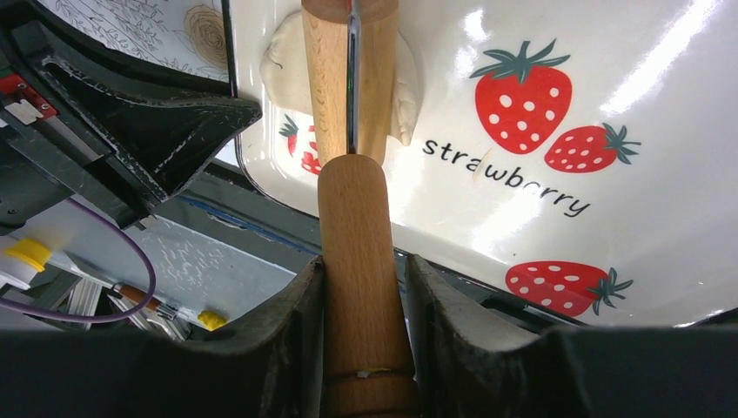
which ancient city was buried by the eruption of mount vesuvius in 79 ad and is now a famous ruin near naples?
that was pompeii.
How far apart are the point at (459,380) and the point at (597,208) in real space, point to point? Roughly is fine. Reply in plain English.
approx 0.21m
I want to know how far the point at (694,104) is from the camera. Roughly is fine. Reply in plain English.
Approximately 0.17m.
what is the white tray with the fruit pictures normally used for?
it's normally used for carrying or serving food and drinks.
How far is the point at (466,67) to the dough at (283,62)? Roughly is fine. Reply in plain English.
My estimate is 0.10m.
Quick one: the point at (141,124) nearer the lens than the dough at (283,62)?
yes
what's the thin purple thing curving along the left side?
a purple cable
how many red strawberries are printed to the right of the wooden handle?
there are three strawberries to the right of the handle.
